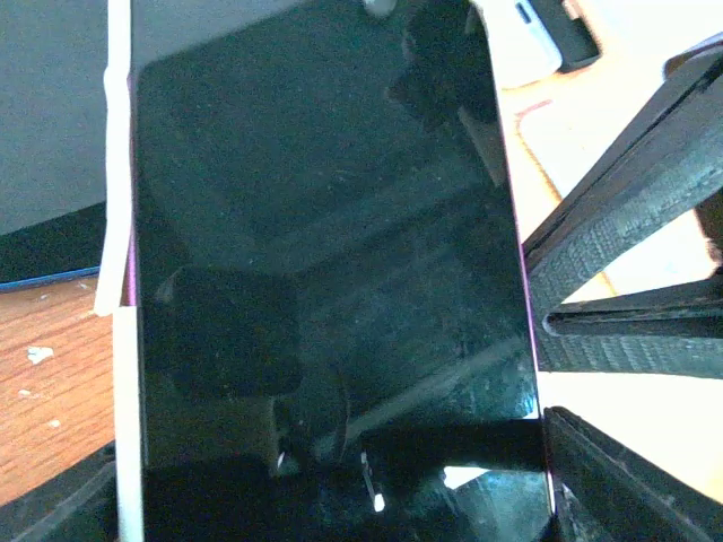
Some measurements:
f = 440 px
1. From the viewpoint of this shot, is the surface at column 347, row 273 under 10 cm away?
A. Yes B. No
A
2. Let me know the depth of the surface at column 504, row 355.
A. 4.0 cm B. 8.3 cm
B
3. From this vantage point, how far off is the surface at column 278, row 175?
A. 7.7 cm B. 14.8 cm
A
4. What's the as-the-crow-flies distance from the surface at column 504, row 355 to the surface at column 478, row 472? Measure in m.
0.022 m
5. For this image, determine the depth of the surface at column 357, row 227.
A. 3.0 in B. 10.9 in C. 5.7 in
A
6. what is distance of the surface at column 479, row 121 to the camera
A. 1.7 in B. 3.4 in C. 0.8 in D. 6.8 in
B
